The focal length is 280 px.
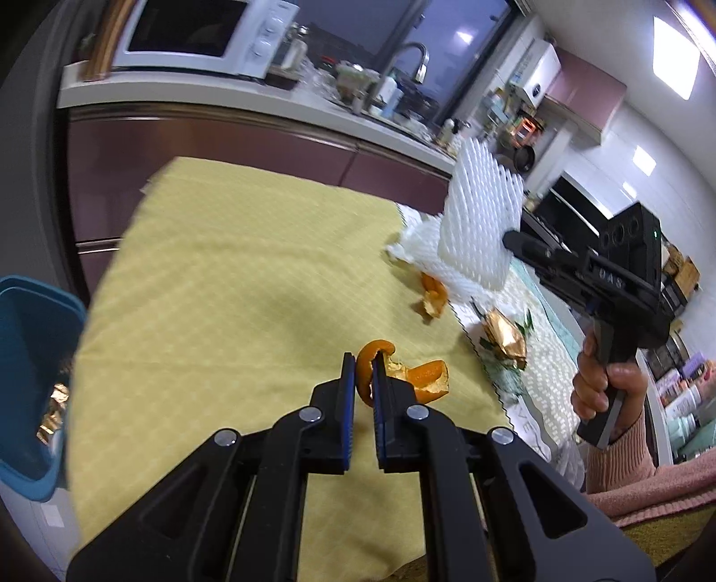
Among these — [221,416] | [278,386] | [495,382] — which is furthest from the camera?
[495,382]

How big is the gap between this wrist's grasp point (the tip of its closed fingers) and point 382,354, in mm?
17

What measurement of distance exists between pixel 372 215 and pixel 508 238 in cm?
19.3

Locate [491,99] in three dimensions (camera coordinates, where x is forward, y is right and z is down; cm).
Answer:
(133.5, 87.7, -124.2)

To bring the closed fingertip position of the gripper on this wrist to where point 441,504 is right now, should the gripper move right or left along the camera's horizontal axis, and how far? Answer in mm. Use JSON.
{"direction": "right", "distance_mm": 18}

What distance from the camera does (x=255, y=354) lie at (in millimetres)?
147

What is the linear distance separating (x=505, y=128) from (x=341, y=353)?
2.19 meters

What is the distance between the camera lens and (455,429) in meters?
0.07

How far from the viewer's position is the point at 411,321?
0.24m

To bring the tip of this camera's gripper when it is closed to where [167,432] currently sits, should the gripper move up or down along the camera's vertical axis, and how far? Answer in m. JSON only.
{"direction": "down", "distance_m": 0.033}

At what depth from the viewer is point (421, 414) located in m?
0.07

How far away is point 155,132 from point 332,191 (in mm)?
358

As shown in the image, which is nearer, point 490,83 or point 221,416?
point 221,416

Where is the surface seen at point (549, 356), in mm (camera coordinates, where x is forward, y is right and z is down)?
(339, 295, 107)

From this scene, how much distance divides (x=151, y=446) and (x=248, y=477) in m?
0.07

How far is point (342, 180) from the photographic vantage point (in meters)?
0.69

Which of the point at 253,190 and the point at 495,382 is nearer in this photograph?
the point at 495,382

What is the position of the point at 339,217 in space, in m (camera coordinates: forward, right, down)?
(0.313, -0.023, -0.082)

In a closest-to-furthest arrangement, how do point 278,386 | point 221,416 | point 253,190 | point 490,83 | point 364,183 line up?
point 221,416 → point 278,386 → point 253,190 → point 364,183 → point 490,83

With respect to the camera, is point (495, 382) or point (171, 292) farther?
point (495, 382)

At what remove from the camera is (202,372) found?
0.12 meters

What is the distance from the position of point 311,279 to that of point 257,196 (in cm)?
12.5

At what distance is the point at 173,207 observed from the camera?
0.641 ft

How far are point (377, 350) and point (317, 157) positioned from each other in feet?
1.93

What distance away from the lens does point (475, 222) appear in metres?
0.21

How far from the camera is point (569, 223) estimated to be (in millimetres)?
1528

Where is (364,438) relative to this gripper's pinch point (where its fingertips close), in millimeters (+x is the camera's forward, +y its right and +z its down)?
(8, 4, 50)
